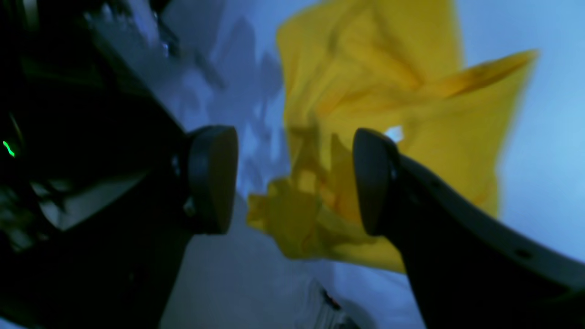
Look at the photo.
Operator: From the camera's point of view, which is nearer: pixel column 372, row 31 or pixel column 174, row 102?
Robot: pixel column 372, row 31
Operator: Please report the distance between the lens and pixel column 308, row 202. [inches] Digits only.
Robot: 11.3
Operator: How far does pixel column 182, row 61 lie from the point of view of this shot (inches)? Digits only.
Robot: 15.2
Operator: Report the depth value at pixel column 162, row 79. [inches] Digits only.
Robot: 16.1
